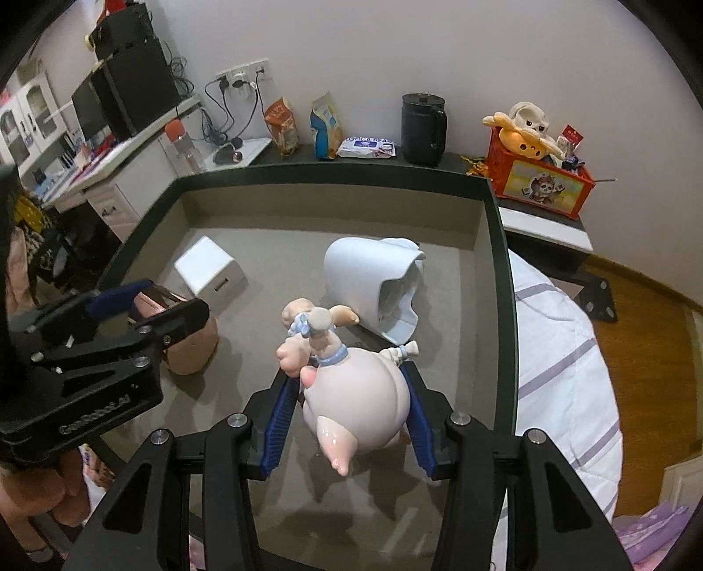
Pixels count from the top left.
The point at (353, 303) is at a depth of 14.2 centimeters.
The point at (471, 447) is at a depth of 6.0 centimeters.
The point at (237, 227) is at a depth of 23.7 centimeters.
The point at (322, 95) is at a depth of 69.7 centimeters.
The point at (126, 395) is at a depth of 7.0 centimeters.
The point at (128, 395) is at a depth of 7.1 centimeters.
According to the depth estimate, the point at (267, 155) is 92.7 centimeters from the camera.
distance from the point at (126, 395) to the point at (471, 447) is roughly 11.5 centimeters
